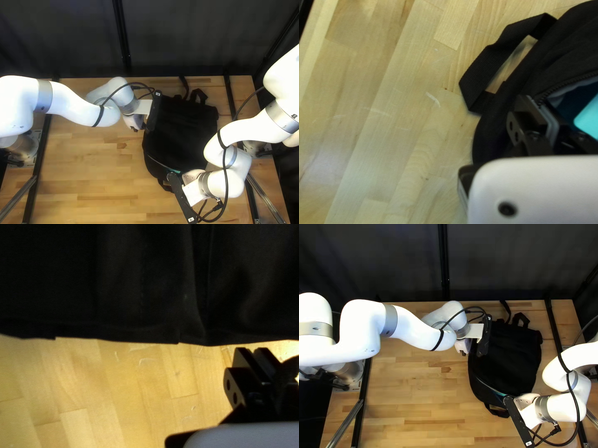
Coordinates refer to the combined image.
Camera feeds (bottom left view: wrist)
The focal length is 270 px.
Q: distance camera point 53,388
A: 26.3 cm
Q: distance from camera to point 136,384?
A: 26.5 cm
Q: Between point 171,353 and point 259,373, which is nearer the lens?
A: point 259,373
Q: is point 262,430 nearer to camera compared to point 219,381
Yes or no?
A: yes
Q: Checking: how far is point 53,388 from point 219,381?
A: 17.1 cm
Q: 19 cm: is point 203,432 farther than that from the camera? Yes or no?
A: no
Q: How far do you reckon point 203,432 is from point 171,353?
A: 18.3 cm
